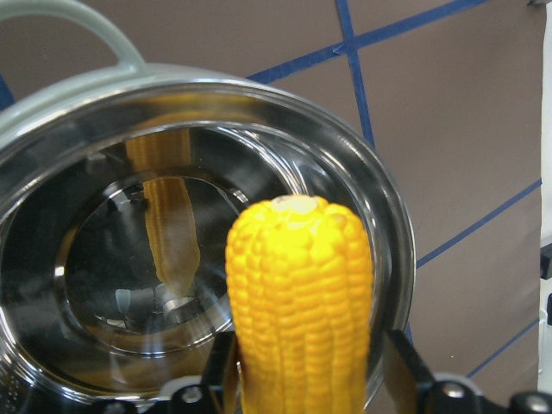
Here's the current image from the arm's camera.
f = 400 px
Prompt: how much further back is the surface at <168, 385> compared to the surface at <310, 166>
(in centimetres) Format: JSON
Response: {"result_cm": 6.9}

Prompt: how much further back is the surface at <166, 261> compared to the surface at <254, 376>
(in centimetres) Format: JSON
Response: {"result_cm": 12.9}

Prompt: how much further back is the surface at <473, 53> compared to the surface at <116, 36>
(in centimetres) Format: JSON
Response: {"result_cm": 13.8}

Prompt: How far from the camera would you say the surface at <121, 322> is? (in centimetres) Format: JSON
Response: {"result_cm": 27.3}

